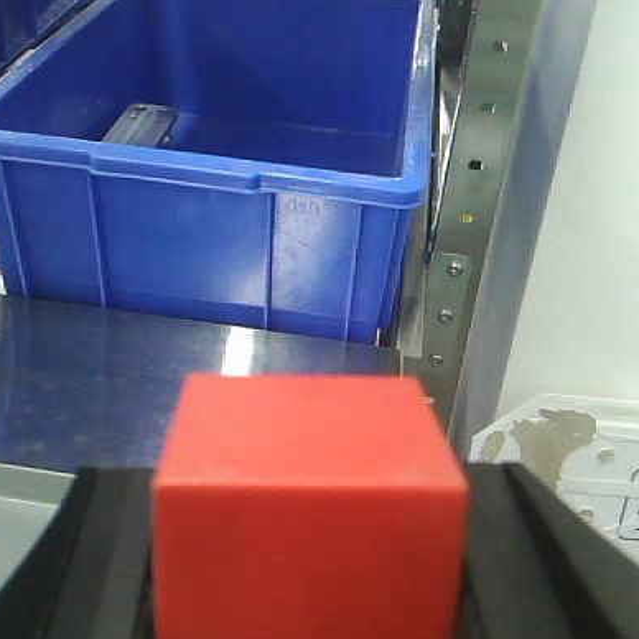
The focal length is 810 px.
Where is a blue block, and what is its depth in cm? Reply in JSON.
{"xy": [267, 216], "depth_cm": 59.9}
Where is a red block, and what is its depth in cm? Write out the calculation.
Position in the image: (310, 493)
Edges: (153, 549), (461, 549)
Apparent span = 461 - 153 = 308 px
Actual span: about 3.2 cm
Depth = focal length * actual span / apparent span = 810 * 3.2 / 308 = 8.4 cm
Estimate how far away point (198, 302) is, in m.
0.659
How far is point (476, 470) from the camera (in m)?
0.114
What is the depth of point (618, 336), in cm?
84.3
